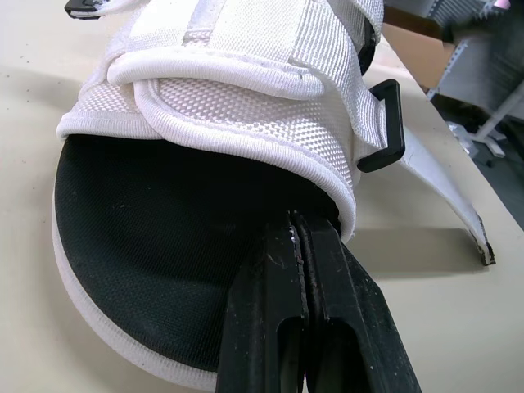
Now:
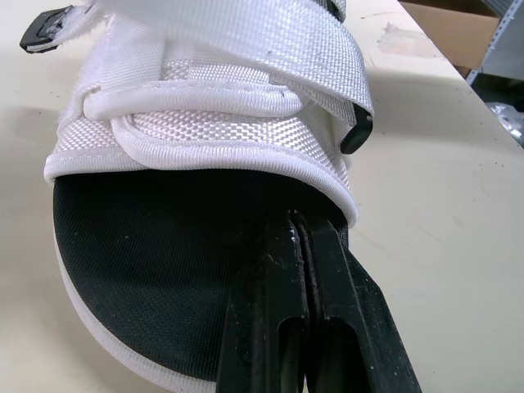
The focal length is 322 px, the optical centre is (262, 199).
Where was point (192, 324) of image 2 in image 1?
moved
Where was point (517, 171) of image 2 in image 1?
[471, 173]
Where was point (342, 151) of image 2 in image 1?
on the gripper
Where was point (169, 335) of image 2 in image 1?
moved
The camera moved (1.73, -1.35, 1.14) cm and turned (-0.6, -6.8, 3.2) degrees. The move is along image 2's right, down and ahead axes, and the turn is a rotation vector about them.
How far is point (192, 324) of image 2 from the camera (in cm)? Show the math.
Match in image 1: it moved, so can't triangulate
Depth by eye: about 8.1 cm
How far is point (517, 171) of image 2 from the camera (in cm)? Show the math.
Match in image 1: (471, 173)
Lens distortion: too large to triangulate
Depth by eye: about 21.9 cm
